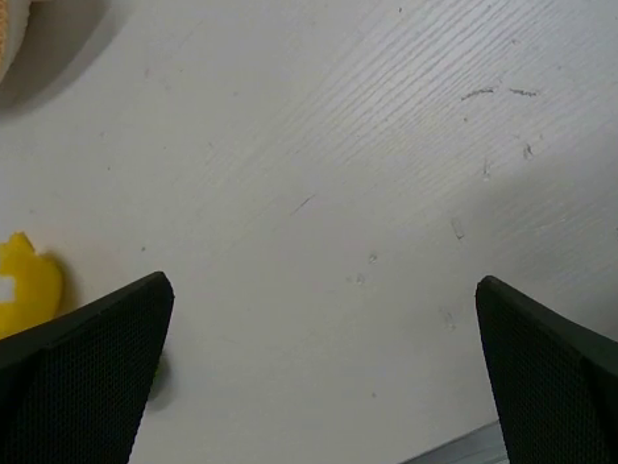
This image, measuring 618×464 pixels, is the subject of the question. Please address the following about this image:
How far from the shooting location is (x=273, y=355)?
1.086 ft

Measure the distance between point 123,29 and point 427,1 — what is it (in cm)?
21.4

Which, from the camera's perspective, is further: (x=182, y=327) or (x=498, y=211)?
(x=182, y=327)

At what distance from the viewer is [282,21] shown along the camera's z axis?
0.287 m

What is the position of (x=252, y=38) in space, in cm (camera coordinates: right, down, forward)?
(-3.2, -11.2, 30.0)

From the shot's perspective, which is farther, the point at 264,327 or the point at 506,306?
the point at 264,327

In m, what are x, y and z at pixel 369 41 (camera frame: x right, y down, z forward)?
(0.031, -0.098, 0.263)

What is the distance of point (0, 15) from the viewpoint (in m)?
0.337

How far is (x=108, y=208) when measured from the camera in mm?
391

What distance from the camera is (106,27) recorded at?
1.183ft

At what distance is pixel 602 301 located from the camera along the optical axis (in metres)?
0.224

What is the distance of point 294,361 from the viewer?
0.323 m

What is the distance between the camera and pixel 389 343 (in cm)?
28.5

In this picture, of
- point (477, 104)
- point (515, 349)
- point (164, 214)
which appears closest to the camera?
point (515, 349)

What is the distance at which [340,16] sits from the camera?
269 millimetres

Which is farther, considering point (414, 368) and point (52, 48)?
point (52, 48)

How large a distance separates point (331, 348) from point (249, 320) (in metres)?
0.061

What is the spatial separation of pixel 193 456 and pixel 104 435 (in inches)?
11.97

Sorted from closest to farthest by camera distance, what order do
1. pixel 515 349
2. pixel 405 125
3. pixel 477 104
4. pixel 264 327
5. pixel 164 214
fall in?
1. pixel 515 349
2. pixel 477 104
3. pixel 405 125
4. pixel 264 327
5. pixel 164 214

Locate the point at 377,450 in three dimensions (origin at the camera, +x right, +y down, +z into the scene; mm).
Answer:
(41, 128, 301)

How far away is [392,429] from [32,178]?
34.5 centimetres

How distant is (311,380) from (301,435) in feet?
0.134

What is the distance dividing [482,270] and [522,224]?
0.099 feet
